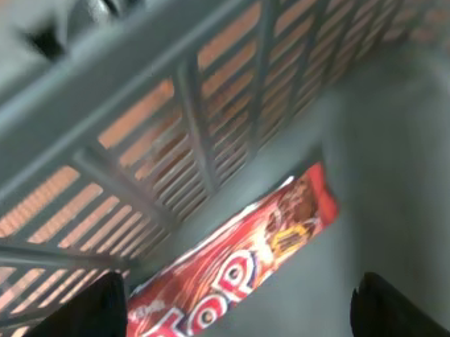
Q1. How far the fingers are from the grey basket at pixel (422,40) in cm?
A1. roughly 31.3 centimeters

